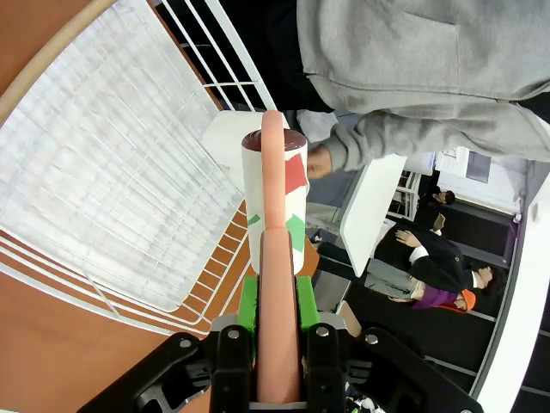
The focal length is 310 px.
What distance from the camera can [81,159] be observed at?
1.060 ft

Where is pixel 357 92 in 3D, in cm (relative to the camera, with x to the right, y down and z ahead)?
(15.0, -21.2, 51.7)

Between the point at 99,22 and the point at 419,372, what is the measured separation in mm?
424

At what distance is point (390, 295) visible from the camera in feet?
8.91

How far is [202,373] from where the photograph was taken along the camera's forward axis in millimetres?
98

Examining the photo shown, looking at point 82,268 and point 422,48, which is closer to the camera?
point 82,268

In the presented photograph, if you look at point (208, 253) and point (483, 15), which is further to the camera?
point (208, 253)

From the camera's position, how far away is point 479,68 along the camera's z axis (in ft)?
1.27

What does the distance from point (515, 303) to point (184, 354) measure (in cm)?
534.5

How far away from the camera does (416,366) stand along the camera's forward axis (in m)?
0.08

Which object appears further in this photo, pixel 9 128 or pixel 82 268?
pixel 82 268

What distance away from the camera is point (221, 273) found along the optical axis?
2.018ft

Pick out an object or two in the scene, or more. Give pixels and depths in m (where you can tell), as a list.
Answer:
- rack [103,172]: 0.355 m
- cylinder [295,198]
- pink handle [275,257]: 0.140 m

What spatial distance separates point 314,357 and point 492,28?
1.722 ft

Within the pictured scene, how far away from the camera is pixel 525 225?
3.94 meters

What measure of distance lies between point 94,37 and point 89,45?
0.46 inches

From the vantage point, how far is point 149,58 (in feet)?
1.18

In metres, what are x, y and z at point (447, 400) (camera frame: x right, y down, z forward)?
(0.049, 0.054, 0.067)
